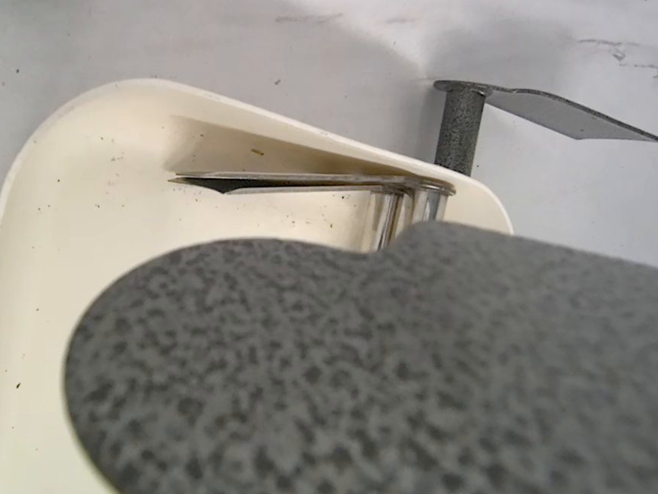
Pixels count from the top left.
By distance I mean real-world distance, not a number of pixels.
straight-line distance the spot at (217, 477) to the spot at (260, 70) - 23.9 cm
camera range to the spot at (260, 70) - 26.9 cm
depth at the spot at (519, 60) - 39.3 cm
